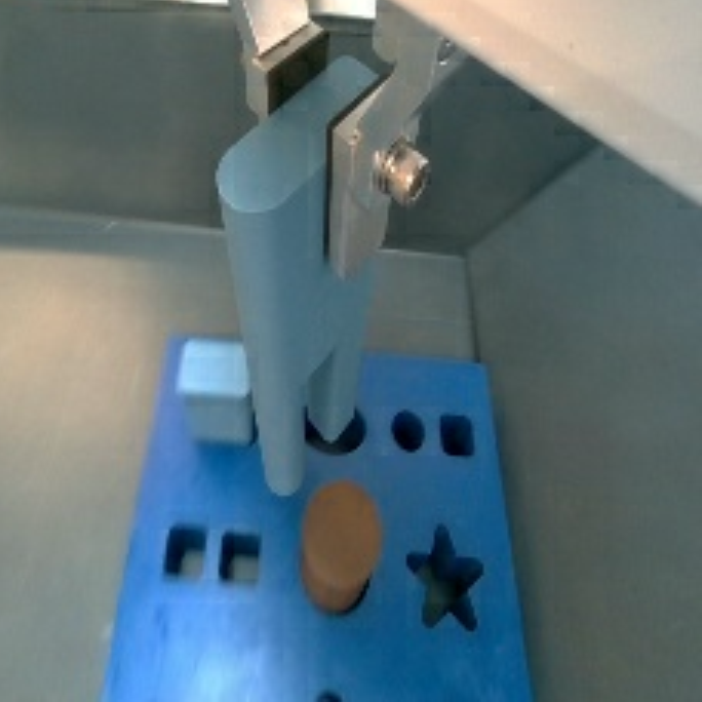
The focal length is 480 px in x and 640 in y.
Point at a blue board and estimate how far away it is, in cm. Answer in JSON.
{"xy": [213, 605], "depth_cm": 27.2}
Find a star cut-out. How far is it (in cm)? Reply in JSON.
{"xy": [447, 577], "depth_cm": 29.8}
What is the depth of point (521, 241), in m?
0.411
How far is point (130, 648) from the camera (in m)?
0.261
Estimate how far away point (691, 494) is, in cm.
26.7
